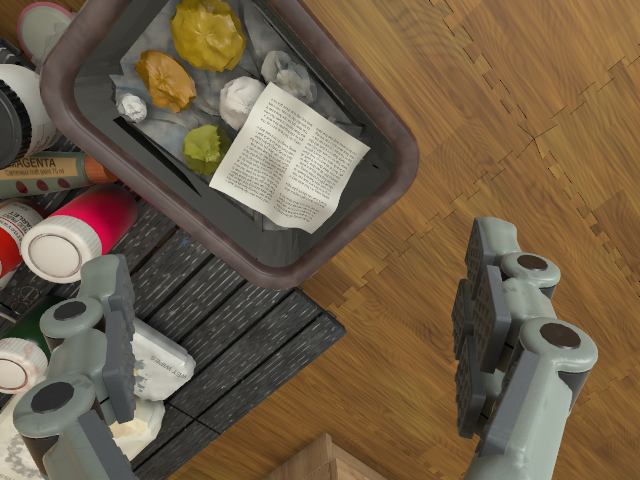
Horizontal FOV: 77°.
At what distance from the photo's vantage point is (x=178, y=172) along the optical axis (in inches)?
16.68

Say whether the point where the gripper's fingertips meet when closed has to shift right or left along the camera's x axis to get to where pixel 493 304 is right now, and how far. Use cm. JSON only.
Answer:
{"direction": "right", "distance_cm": 4.9}

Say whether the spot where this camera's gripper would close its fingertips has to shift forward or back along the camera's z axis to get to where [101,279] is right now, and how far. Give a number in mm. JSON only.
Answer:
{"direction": "back", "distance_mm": 24}

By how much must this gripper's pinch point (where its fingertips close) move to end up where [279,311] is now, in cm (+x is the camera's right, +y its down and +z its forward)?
(-5.1, 9.0, 42.5)

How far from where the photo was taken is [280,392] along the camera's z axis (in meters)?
0.834

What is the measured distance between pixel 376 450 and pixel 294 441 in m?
0.194

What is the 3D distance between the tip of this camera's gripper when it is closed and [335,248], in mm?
249

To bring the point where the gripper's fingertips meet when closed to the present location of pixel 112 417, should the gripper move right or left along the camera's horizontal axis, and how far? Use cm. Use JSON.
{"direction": "left", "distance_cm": 4.4}

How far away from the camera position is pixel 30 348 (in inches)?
17.69

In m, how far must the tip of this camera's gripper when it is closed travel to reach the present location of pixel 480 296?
0.062

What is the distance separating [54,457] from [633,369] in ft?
3.650

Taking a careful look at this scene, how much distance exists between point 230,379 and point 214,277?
0.181 meters

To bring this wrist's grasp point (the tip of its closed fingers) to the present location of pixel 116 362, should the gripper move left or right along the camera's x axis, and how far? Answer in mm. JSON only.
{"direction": "left", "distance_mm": 41}

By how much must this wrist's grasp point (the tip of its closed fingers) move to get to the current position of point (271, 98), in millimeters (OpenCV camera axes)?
(-35, -135, 205)

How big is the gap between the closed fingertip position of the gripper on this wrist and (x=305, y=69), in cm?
26.3

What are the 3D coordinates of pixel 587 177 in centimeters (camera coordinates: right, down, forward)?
(45.2, -10.6, 67.7)

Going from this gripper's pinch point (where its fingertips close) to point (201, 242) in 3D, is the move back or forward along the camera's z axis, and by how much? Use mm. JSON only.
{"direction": "forward", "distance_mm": 235}

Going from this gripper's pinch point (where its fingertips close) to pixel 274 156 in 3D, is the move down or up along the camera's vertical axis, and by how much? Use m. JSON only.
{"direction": "up", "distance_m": 0.087}

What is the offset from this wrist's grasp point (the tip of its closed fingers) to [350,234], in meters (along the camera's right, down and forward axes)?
(0.036, -0.017, 0.243)

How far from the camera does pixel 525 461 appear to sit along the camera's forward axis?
6.4 centimetres
